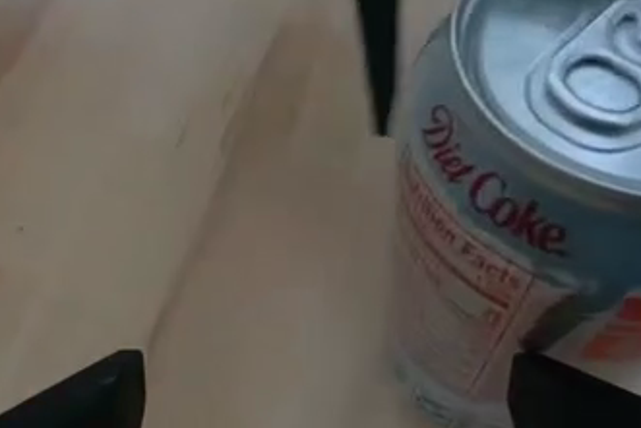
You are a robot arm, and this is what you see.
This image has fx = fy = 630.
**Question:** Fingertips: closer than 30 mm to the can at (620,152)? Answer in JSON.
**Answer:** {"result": false}

